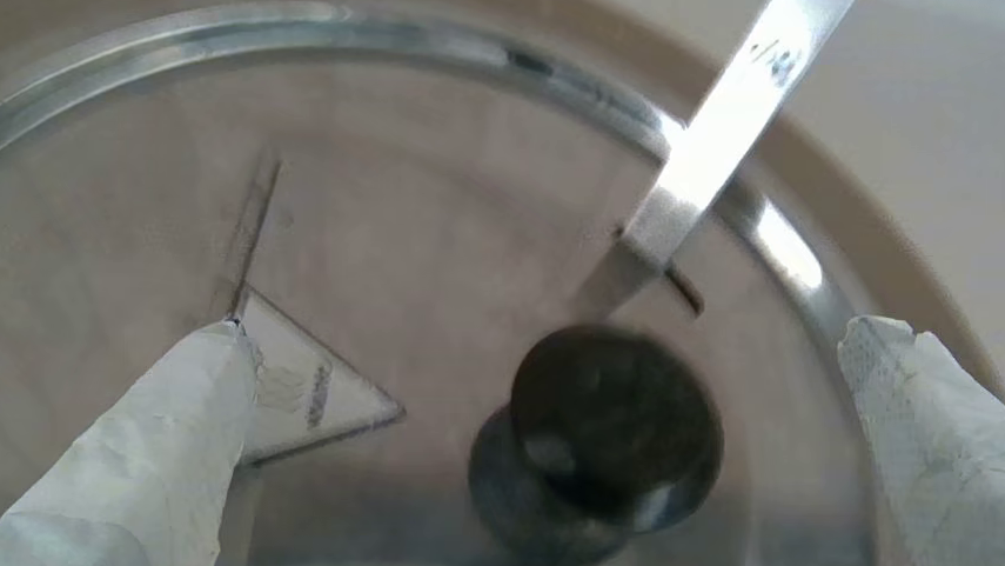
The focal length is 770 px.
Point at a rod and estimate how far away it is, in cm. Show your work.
Position in the image: (729, 117)
Edge pixels: (720, 75), (776, 114)
Size in the image = √((776 - 720)² + (114 - 75)²) = 68 px
Actual size ≈ 1.6 cm
Depth = focal length × actual size / size in the image = 770 × 1.6 / 68 = 18.1 cm
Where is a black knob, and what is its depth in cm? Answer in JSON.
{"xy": [611, 423], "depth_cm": 14.2}
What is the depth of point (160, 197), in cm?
17.1
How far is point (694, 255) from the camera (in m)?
0.21
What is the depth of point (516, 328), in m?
0.18
